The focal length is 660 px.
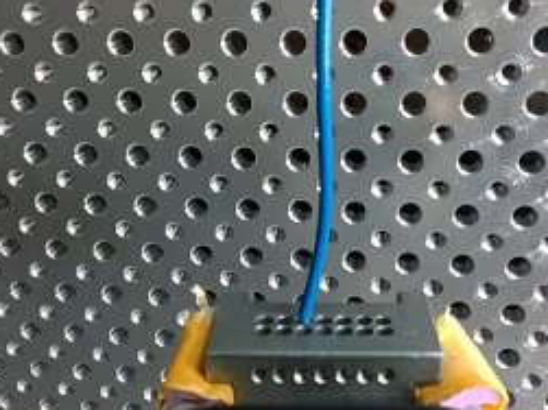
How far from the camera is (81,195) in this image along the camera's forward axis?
0.853 ft

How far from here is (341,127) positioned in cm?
23.0

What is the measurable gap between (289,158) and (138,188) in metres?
0.06

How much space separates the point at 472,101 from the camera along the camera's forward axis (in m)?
0.22

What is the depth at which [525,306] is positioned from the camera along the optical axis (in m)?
0.24

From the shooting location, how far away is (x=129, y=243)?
26.4cm

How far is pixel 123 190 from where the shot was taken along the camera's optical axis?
25.6cm

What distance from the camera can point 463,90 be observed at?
217 millimetres

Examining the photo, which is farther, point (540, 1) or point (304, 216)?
point (304, 216)

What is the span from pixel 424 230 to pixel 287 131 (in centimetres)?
6.2

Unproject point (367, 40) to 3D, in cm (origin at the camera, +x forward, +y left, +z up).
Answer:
(21.7, -3.1, 5.4)

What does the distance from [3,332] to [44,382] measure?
0.03 meters

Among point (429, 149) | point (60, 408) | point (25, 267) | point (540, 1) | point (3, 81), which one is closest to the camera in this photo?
point (540, 1)

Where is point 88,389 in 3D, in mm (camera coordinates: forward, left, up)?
(298, 83, -83)

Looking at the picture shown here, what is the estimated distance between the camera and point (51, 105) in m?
0.25

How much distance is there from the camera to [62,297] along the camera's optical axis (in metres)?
0.28

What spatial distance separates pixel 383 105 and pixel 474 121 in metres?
0.03

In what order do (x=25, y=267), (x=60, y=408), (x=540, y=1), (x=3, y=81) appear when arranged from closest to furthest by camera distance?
(x=540, y=1)
(x=3, y=81)
(x=25, y=267)
(x=60, y=408)

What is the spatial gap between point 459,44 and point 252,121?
0.245 feet

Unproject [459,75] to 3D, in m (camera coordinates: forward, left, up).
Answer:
(0.215, -0.061, 0.043)

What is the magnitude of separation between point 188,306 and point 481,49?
0.490 feet

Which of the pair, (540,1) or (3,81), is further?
(3,81)

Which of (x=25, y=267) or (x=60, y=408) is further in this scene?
(x=60, y=408)
